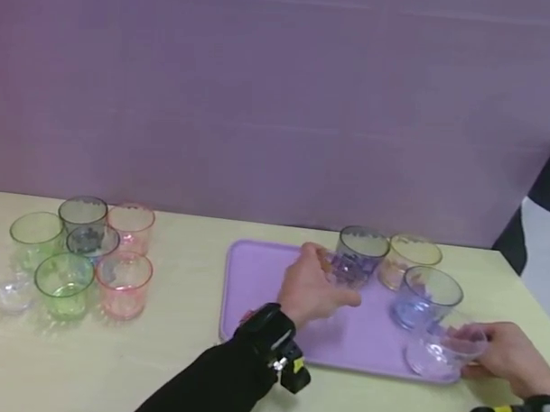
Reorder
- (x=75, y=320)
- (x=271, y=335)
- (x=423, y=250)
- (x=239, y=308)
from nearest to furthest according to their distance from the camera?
1. (x=271, y=335)
2. (x=75, y=320)
3. (x=239, y=308)
4. (x=423, y=250)

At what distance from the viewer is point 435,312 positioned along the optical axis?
2.072ft

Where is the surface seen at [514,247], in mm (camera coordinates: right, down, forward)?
(401, 74, 843)

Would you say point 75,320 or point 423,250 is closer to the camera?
point 75,320

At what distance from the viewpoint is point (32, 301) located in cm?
54.7

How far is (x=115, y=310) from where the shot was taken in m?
0.563

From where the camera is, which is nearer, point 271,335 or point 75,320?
point 271,335

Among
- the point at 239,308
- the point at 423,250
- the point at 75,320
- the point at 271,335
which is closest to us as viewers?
the point at 271,335

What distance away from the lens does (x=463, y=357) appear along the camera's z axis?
57.9cm

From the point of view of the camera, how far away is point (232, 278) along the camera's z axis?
0.652m

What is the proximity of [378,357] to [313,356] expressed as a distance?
0.088 meters

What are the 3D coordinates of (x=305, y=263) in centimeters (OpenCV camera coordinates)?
(3.5, 8.0, 58.0)

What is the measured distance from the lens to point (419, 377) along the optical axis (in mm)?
617

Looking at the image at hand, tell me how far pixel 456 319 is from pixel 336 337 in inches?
6.16

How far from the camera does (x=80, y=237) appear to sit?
1.927ft

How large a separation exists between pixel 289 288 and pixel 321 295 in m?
0.038

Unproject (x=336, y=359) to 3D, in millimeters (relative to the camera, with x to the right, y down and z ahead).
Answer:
(74, 216, 601)

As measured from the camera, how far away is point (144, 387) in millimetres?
506

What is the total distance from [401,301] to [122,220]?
420mm

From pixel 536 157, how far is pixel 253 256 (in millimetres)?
493

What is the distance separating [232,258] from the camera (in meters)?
0.686

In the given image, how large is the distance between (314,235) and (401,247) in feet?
0.581
